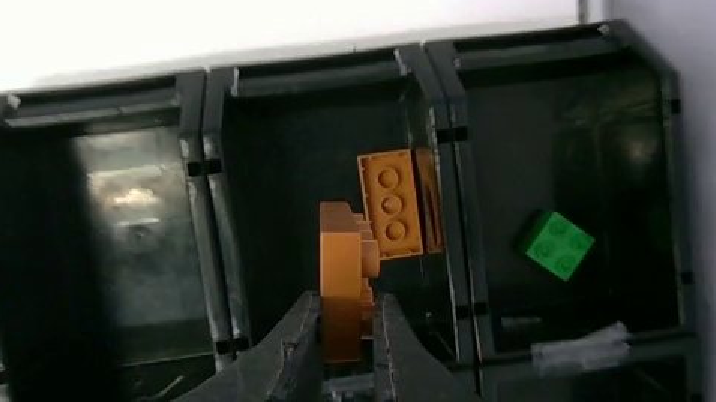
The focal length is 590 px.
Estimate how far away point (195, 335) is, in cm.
37.2
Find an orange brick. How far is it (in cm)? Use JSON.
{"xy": [391, 198], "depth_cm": 36.6}
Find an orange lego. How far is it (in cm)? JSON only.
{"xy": [344, 278], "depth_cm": 14.1}
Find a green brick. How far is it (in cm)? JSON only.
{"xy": [556, 243], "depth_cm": 36.5}
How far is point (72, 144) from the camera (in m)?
0.35
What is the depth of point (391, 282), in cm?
37.7
